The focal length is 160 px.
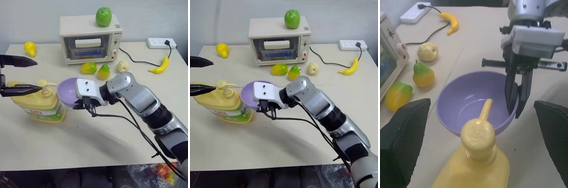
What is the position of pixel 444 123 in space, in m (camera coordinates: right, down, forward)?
(-0.040, 0.040, 0.209)

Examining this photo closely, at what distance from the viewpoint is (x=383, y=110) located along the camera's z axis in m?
0.449

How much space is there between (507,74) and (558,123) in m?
0.158

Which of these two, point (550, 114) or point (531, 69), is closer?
point (550, 114)

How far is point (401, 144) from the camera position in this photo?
6.1 cm

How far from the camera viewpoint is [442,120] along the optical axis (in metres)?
0.211

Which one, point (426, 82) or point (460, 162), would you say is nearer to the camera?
point (460, 162)

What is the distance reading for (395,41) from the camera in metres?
0.487

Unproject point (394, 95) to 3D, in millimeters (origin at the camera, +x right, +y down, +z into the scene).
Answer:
(-218, 5, 421)

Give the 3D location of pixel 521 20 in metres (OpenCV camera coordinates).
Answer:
(0.066, -0.104, 0.217)

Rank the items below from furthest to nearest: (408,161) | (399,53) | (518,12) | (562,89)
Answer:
(399,53) → (562,89) → (518,12) → (408,161)

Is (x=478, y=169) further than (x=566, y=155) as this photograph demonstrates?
Yes

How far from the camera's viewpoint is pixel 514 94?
0.223 m

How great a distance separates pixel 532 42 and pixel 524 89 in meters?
0.080

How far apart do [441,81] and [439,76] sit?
0.024 metres

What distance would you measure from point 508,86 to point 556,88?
26.3 centimetres

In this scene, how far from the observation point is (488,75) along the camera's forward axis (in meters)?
0.261

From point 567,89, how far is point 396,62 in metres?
0.519

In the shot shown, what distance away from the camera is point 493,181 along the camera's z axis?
152 millimetres

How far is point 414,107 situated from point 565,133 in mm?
73

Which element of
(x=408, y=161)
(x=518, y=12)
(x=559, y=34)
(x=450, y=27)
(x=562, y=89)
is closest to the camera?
(x=408, y=161)

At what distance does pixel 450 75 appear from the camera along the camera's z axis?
0.508 m

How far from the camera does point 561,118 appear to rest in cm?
7.3
